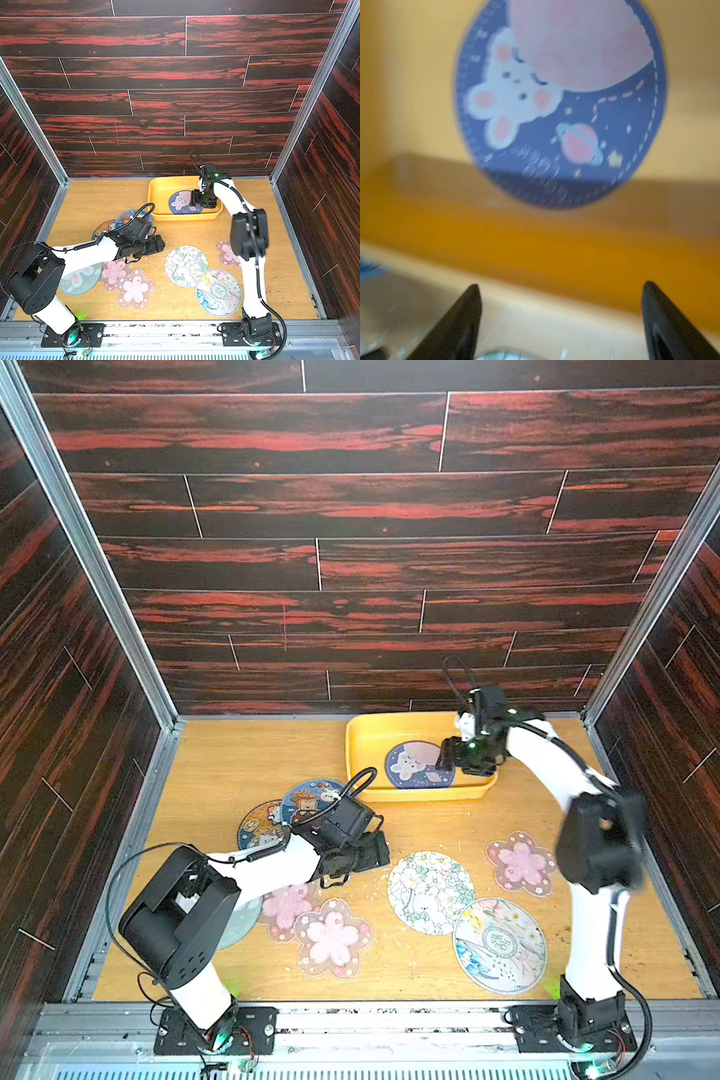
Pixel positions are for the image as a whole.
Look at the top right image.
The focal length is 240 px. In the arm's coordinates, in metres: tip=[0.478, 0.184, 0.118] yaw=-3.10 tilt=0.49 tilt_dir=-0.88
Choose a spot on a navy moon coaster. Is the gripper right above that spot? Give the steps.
Navy moon coaster: at (558, 87)
Going straight down, the gripper lands at: (593, 218)
Offset right in the image ≈ -0.030 m
Offset up in the image ≈ 0.099 m
Image right, in the arm's axes = (cos(yaw), sin(yaw)) = (cos(-3.10), sin(-3.10)) = (-0.999, -0.042)
Image up, in the arm's axes = (-sin(yaw), cos(yaw)) = (0.042, -0.999)
Move = offset right × image right + offset up × image up = -0.030 × (-0.999, -0.042) + 0.099 × (0.042, -0.999) = (0.034, -0.098) m
Target = tip + move = (0.478, 0.184) + (0.034, -0.098) = (0.512, 0.086) m
Distance to move = √(0.034² + (-0.098)²) = 0.104 m
Lined up (within 0.02 m)? 0.104 ≥ 0.02, so no
